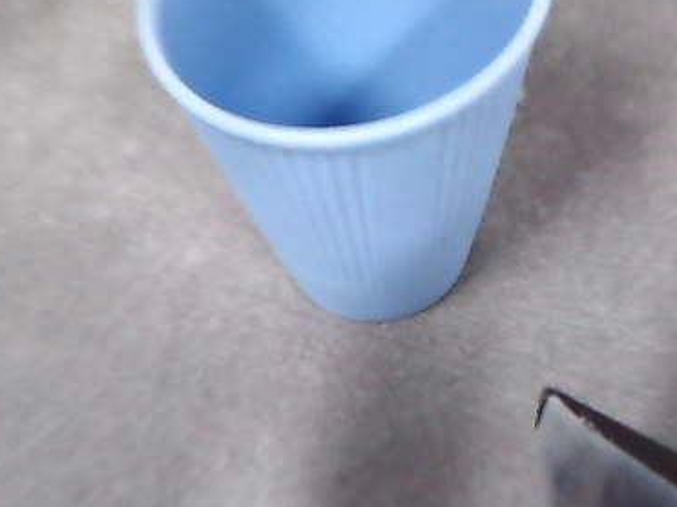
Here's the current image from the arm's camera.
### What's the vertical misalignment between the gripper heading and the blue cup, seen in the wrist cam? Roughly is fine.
5 cm up in the wrist view.

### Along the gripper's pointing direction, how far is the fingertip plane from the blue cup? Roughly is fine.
That'd be 10 cm.

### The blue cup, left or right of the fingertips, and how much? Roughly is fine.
It's 2 cm right.

